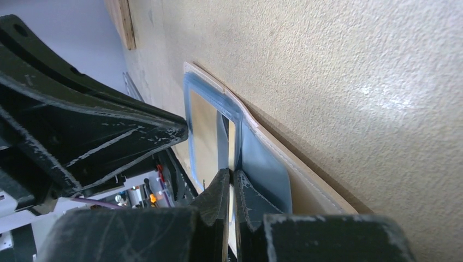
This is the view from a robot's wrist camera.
- gripper advance to level with the card at pixel 203,136: 0.037 metres
- the card at pixel 203,136 lateral offset from jaws: 0.022 metres to the left
